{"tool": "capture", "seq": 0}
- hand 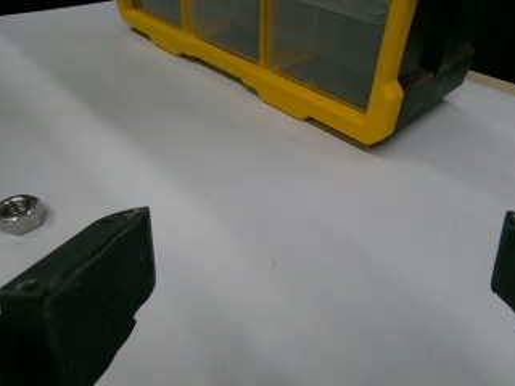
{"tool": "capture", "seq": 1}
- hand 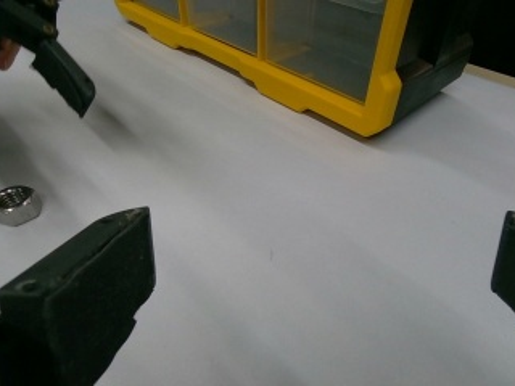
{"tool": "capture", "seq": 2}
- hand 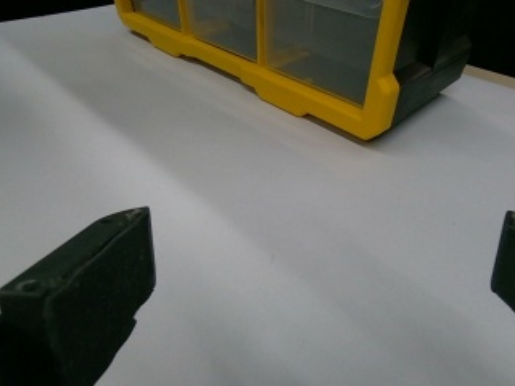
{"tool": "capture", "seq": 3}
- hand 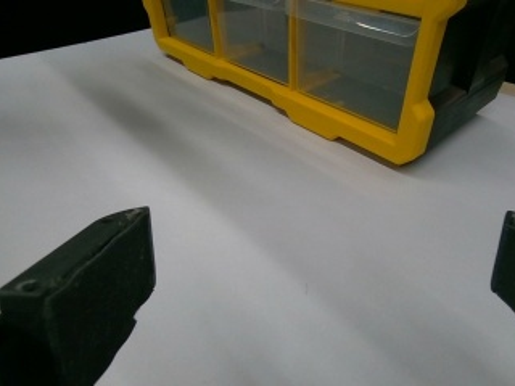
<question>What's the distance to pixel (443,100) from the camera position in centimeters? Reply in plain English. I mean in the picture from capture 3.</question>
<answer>Looking through the camera, pixel (443,100) is about 23.5 centimetres away.</answer>
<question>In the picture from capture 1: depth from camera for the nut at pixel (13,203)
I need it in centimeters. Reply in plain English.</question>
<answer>The nut at pixel (13,203) is at a depth of 21.2 centimetres.</answer>
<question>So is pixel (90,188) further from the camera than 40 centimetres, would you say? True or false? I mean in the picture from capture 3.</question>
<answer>false</answer>
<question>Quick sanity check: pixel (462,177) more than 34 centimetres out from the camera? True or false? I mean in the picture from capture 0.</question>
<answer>false</answer>
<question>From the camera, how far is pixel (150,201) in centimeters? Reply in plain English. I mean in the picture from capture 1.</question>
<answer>Pixel (150,201) sits 22.1 centimetres from the camera.</answer>
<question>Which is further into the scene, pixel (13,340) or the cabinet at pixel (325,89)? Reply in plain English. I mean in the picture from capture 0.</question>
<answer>Ranking pixel (13,340) and the cabinet at pixel (325,89) by depth, the farther comes out as the cabinet at pixel (325,89).</answer>
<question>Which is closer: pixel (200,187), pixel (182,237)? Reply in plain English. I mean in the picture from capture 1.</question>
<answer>Of pixel (182,237) and pixel (200,187), the one nearer the lens is pixel (182,237).</answer>
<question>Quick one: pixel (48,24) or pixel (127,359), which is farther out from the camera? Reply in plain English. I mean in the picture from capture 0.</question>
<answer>Of pixel (127,359) and pixel (48,24), the camera is farther from pixel (48,24).</answer>
